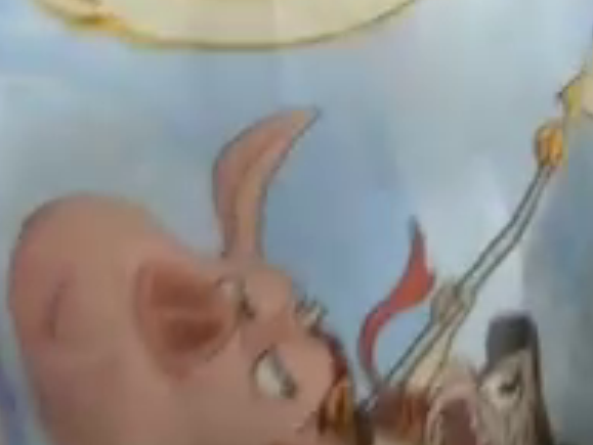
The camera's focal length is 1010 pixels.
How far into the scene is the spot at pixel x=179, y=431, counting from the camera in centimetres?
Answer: 9.8
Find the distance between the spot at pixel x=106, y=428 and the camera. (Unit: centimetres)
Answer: 9.8
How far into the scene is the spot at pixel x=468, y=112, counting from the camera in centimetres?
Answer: 9.1
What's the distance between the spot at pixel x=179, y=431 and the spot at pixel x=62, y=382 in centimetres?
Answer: 1.2
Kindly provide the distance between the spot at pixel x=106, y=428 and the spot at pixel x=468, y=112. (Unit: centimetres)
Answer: 4.6
